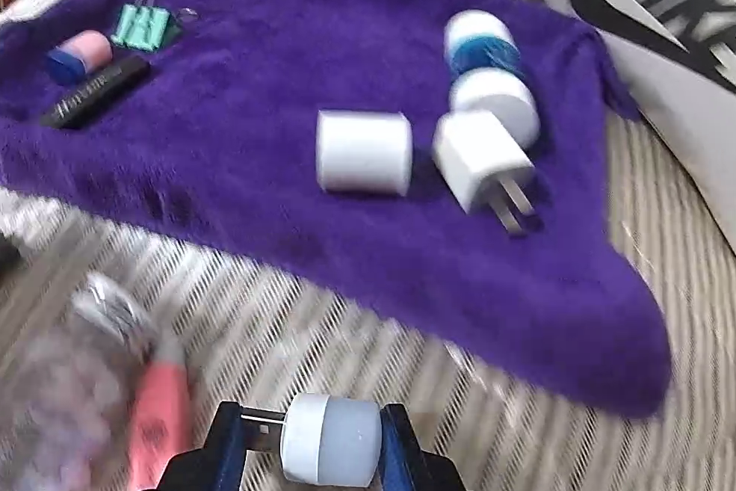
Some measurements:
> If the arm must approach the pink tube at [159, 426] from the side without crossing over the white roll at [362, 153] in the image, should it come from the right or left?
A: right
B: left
B
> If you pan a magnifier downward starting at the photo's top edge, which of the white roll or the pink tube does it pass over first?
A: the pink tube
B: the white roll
B
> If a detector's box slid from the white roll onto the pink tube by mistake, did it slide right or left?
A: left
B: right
A
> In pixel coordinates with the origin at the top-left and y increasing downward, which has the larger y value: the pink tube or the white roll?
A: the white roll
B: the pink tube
B
